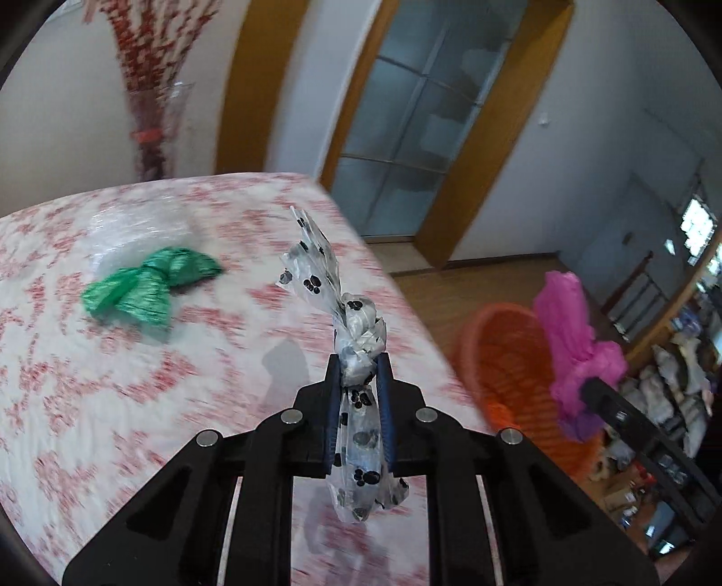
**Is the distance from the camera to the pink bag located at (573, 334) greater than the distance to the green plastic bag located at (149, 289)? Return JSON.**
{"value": false}

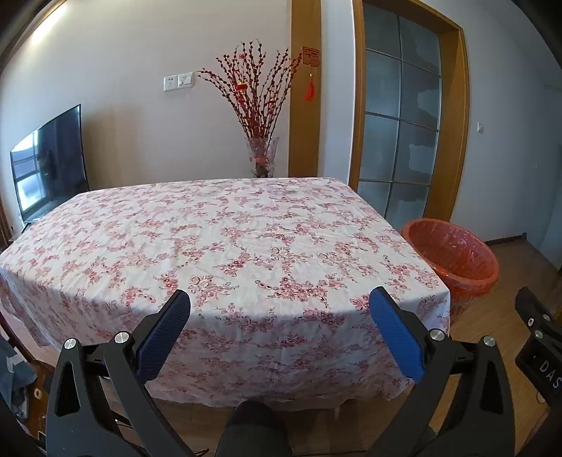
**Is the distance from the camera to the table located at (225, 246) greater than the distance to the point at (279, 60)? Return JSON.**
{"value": false}

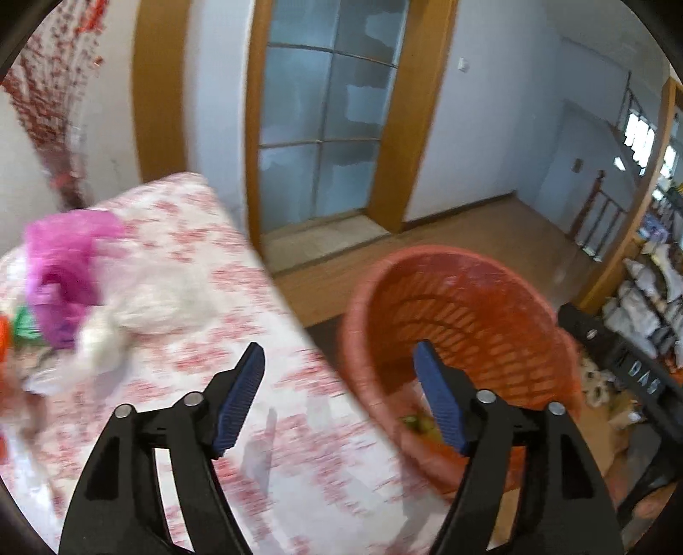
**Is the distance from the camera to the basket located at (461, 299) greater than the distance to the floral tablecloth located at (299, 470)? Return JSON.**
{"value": true}

